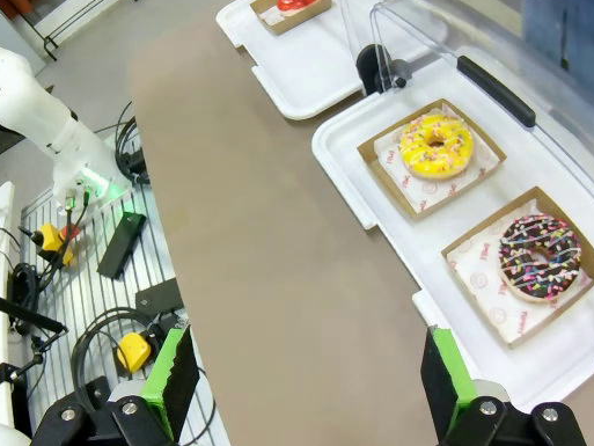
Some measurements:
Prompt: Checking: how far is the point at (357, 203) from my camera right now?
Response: 50.7 centimetres or so.

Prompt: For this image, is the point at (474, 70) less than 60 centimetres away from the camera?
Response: Yes.

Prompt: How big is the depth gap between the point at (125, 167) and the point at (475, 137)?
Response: Something like 42.0 centimetres.

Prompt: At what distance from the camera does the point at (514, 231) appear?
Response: It's about 40.3 centimetres away.

